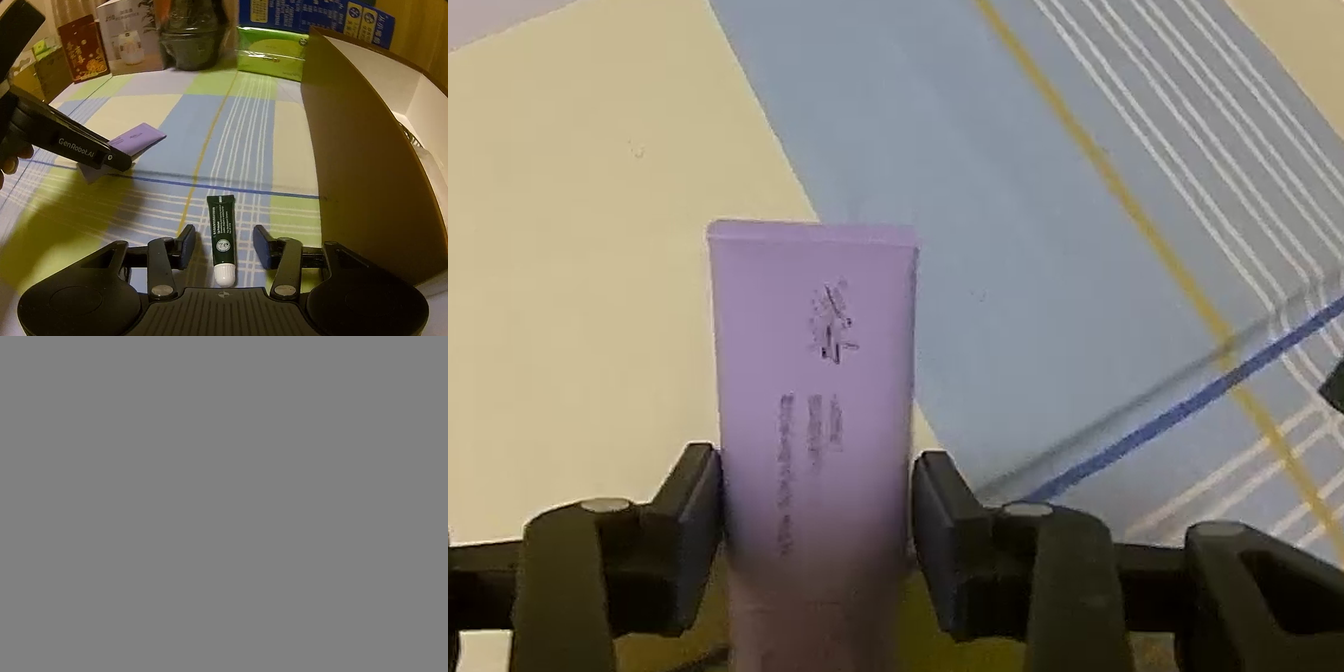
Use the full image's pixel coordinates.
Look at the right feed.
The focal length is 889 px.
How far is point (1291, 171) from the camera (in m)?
0.211
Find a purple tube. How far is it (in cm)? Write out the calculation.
Location: (815, 404)
Endpoints: (721, 465), (910, 465)
Size in the image = 910 − 721 = 189 px
Real size ≈ 2.9 cm
Distance = focal length × real size / size in the image = 889 × 2.9 / 189 = 13.6 cm
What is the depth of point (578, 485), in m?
0.168
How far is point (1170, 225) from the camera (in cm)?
20.2
